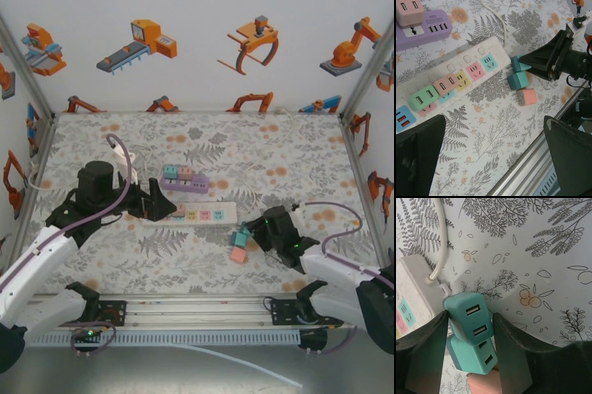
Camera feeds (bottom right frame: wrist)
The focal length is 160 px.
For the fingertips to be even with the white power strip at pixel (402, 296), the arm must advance 0.047 metres.
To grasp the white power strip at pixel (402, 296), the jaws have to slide left.
